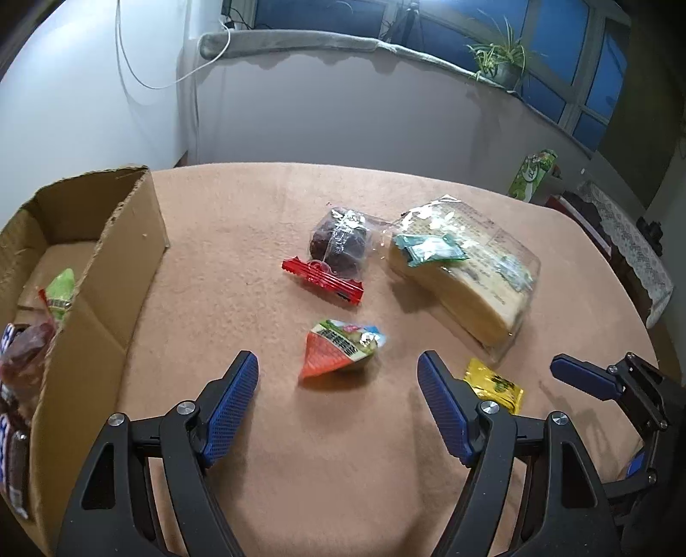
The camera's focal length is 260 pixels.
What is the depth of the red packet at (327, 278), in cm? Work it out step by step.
Real size ≈ 5.2 cm
Edges: (288, 259), (362, 295)
Size in pixels = √((362 − 288)² + (295 − 259)²) = 82 px
Depth = focal length × real size / size in pixels = 260 × 5.2 / 82 = 16.5 cm
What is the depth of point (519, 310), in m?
0.142
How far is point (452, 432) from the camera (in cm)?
7.2
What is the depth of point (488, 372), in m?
0.135
